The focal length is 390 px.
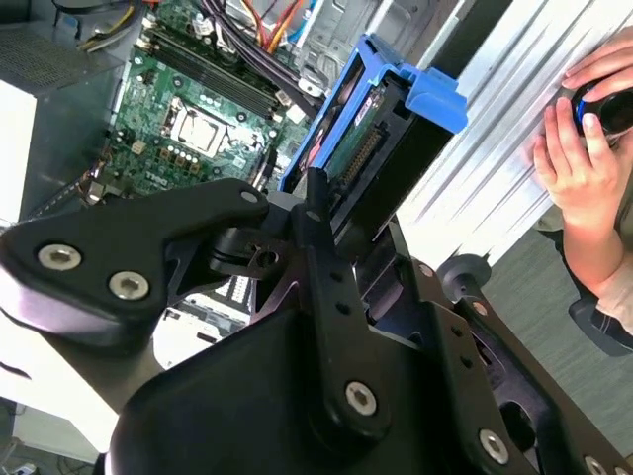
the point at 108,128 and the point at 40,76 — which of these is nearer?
the point at 40,76

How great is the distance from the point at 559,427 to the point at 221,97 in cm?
41.8

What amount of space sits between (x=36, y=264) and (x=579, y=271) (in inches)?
27.45

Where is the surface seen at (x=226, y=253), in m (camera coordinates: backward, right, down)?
(-0.106, -0.024, 0.005)

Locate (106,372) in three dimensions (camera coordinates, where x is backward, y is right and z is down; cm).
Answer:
(-6.5, -3.5, 2.3)

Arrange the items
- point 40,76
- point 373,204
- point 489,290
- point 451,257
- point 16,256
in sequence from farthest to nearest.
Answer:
point 489,290 > point 451,257 > point 40,76 > point 373,204 > point 16,256

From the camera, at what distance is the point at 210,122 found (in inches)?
17.08

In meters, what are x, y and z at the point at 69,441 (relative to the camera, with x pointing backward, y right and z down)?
(-2.298, -1.462, 1.227)

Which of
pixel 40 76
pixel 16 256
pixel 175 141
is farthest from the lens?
pixel 175 141

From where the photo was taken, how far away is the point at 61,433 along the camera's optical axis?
2.278 meters

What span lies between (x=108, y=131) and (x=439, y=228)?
1.409 ft

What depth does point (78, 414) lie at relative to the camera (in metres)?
0.067

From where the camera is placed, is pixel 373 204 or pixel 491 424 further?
pixel 373 204

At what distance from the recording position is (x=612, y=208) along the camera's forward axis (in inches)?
18.16

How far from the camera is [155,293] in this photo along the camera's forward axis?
69mm

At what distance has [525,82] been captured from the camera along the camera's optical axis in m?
0.423

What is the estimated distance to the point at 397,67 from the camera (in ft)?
0.420

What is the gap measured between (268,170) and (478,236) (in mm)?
294

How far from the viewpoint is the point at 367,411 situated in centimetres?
6.4

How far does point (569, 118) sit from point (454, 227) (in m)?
0.180

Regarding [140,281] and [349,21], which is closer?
[140,281]

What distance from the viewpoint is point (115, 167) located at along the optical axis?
18.57 inches
